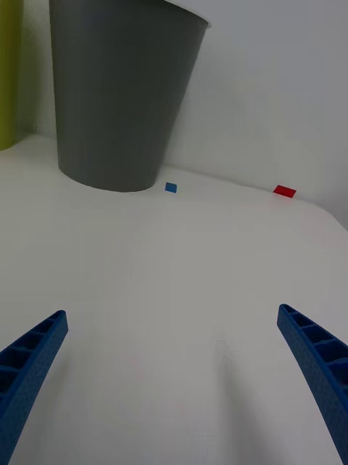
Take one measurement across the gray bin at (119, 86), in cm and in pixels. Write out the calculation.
Real size ≈ 16.6 cm
Edges: (55, 95), (183, 95)
Apparent size = 183 − 55 = 128 px
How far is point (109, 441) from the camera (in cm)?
15.3
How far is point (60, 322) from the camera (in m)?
0.148
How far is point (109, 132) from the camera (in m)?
0.360
